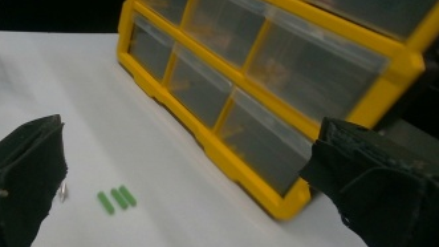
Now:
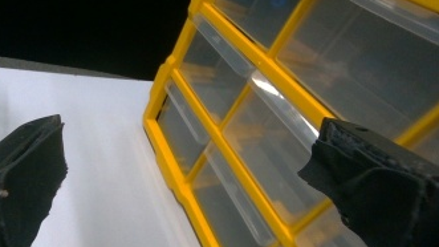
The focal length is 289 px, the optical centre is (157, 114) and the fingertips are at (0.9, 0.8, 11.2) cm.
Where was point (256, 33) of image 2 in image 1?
out of view
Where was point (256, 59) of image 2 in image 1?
out of view
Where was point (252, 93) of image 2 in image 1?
out of view
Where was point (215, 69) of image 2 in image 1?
out of view
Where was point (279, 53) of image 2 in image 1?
out of view
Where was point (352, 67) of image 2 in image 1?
out of view
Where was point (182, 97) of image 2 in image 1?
[146, 20]
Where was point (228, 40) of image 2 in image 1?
out of view
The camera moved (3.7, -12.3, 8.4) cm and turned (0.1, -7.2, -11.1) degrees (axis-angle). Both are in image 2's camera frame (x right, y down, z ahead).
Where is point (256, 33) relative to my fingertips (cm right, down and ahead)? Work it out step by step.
Same point in image 1: out of view, so can't triangulate
Depth by eye ≈ 28.2 cm
Right of the camera = (x - centre x) × depth / focal length = (256 - 157) × 28.2 / 289 = 9.7 cm
Down from the camera = (y - centre y) × depth / focal length = (33 - 114) × 28.2 / 289 = -7.9 cm
From the fingertips = (right, down, depth) - fingertips = (9.7, -7.9, 28.2) - (0.9, 0.8, 11.2) = (8.8, -8.7, 17.0) cm
If I closed now, would that point be between the fingertips? no
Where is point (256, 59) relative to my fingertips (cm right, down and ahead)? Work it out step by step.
Same point in image 1: out of view, so can't triangulate
Depth by eye ≈ 27.2 cm
Right of the camera = (x - centre x) × depth / focal length = (256 - 157) × 27.2 / 289 = 9.3 cm
Down from the camera = (y - centre y) × depth / focal length = (59 - 114) × 27.2 / 289 = -5.2 cm
From the fingertips = (right, down, depth) - fingertips = (9.3, -5.2, 27.2) - (0.9, 0.8, 11.2) = (8.4, -6.0, 16.0) cm
If I closed now, would that point be between the fingertips? no
